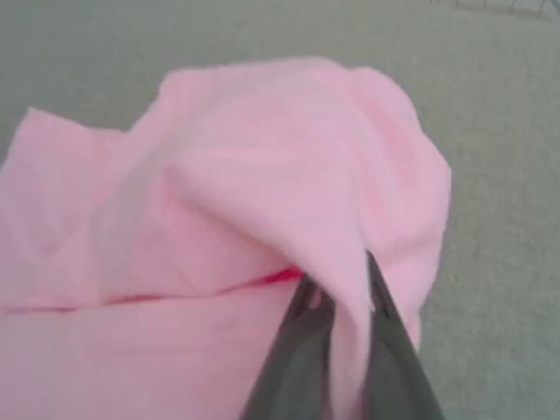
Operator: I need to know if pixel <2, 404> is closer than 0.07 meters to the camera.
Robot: Nope
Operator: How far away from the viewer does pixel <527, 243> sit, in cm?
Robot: About 16.5 centimeters from the camera.
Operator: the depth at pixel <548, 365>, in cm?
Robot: Depth: 13.9 centimeters.
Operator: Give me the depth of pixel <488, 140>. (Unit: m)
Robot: I'd estimate 0.200 meters.
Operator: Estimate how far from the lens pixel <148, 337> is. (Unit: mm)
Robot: Depth: 153 millimeters.
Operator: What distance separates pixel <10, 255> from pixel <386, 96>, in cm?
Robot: Roughly 17.9 centimeters.
